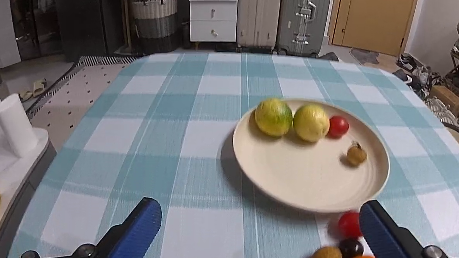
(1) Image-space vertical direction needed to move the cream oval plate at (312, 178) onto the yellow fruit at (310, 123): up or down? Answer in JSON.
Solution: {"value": "up"}
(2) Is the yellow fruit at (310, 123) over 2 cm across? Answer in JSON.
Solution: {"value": true}
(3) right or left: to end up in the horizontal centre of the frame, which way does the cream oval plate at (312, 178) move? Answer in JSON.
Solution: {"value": "left"}
